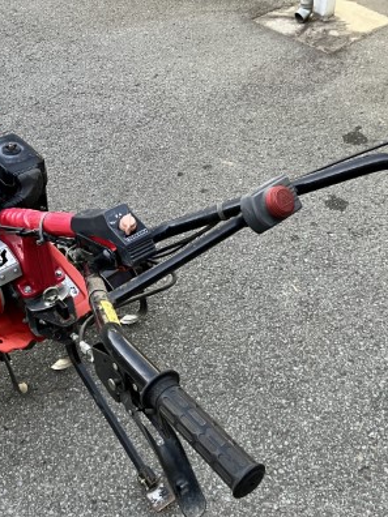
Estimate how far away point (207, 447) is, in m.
0.59
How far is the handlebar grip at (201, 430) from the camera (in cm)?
61.1
